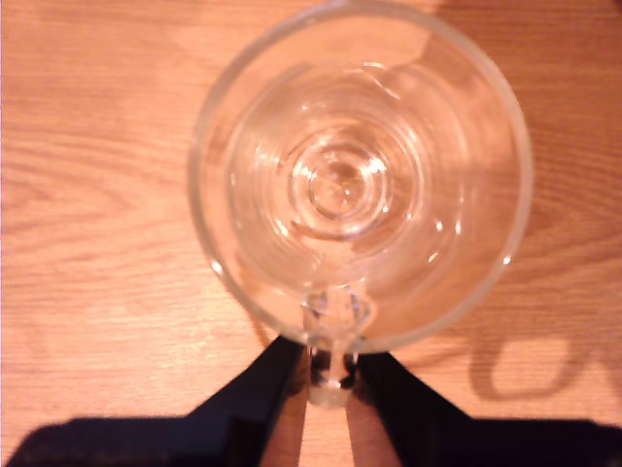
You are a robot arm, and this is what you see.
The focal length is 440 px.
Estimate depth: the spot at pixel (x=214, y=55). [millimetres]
It's roughly 196 millimetres from the lens.
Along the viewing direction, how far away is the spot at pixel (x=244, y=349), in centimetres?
Roughly 20.0 centimetres.
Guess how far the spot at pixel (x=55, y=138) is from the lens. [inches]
I'd estimate 7.9 inches.
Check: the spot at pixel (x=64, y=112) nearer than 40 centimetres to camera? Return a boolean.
true
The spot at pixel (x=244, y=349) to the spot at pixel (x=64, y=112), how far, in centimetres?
Around 13.4 centimetres.
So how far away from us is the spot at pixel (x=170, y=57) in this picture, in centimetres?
It's roughly 19.7 centimetres from the lens.
